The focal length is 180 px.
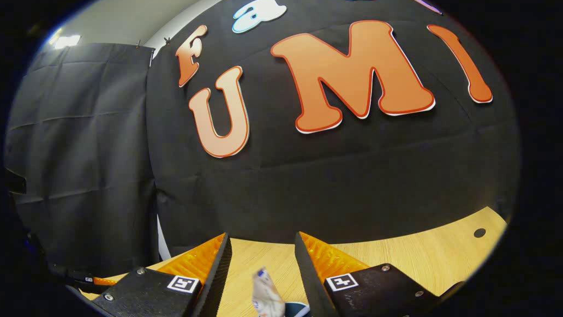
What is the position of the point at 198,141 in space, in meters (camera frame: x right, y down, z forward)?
(-0.378, -0.090, 0.735)

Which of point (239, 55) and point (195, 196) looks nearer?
point (239, 55)

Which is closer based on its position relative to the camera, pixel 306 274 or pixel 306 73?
pixel 306 274

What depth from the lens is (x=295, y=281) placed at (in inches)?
16.07

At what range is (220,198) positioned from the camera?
69.3 cm

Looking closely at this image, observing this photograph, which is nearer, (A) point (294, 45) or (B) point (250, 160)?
(A) point (294, 45)

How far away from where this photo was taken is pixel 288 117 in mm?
491

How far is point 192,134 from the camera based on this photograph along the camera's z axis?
0.755 meters

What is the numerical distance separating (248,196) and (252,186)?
0.177 feet

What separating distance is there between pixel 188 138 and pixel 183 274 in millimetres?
833

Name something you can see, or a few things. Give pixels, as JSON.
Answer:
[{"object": "toothpaste", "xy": [269, 301]}]

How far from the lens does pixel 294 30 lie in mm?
417

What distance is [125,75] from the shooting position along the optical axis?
0.763 metres

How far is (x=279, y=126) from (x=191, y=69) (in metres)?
0.655

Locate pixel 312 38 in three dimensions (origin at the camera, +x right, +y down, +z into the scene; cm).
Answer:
(10.6, -39.0, 38.8)

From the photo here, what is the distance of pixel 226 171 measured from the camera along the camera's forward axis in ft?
2.189

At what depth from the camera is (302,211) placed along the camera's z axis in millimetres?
532

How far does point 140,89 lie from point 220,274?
140.9 centimetres
